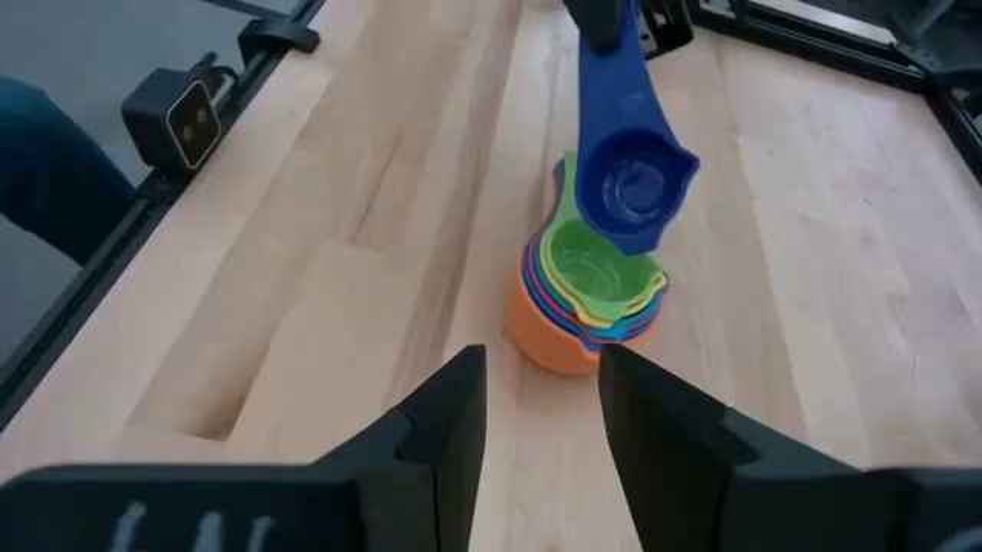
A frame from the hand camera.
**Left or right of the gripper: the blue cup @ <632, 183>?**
Right

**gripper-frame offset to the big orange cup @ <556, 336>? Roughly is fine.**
2 cm right, 6 cm down, 14 cm forward

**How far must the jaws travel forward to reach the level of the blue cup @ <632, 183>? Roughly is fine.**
14 cm

